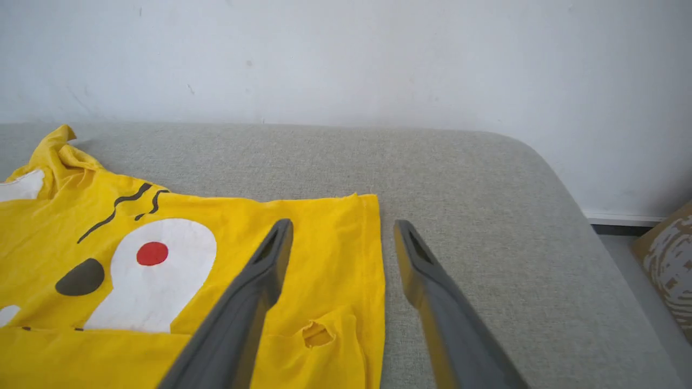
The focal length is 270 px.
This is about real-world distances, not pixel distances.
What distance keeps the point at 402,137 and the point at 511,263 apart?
0.680 ft

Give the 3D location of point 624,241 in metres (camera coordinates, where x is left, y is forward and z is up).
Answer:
(-0.674, 0.610, -0.119)

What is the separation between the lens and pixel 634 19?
335 millimetres

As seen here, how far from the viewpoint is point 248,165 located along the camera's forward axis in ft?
1.009

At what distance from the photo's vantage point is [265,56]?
42.8 centimetres

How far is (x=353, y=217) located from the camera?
0.763ft

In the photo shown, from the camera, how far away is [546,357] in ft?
0.586

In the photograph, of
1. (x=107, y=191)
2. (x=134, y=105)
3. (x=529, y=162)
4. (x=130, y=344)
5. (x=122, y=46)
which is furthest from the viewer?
(x=134, y=105)

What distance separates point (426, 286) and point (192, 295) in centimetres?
18.6

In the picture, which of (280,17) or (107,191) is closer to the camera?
(107,191)

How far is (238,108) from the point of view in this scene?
0.501m

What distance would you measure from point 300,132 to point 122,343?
0.944 feet

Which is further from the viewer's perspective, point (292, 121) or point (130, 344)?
point (292, 121)

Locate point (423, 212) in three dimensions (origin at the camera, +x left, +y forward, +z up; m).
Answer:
(-0.078, 0.261, -0.019)

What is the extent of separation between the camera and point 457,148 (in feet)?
1.141

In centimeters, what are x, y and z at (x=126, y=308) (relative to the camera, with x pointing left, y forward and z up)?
(15.7, 18.7, -8.4)

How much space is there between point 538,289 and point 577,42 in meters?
0.378

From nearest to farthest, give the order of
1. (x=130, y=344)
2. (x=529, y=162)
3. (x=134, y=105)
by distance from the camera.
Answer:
(x=130, y=344) < (x=529, y=162) < (x=134, y=105)

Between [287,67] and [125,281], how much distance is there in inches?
14.57

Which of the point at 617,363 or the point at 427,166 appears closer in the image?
the point at 617,363

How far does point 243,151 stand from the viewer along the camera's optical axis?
0.332 meters

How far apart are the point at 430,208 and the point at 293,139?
19.8 cm

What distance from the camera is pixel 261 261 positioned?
0.085 meters
